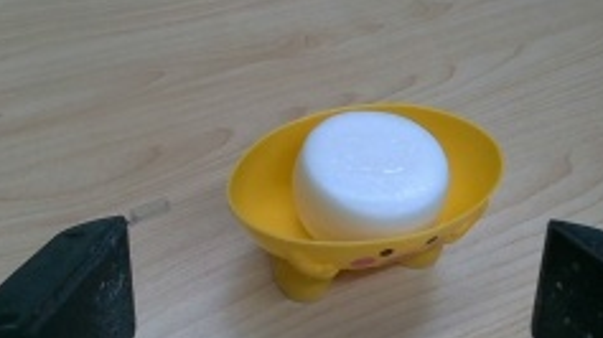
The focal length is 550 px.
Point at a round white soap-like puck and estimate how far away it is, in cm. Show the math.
Location: (372, 166)
Edge pixels: (296, 176), (449, 176)
Span in pixels = 449 - 296 = 153 px
Physical span ≈ 6.3 cm
Distance from the camera = focal length · physical span / span in pixels = 550 · 6.3 / 153 = 22.6 cm
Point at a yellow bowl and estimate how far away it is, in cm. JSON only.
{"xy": [311, 260], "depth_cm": 22.2}
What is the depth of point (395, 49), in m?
0.383
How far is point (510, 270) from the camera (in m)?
0.281
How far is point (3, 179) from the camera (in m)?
0.287
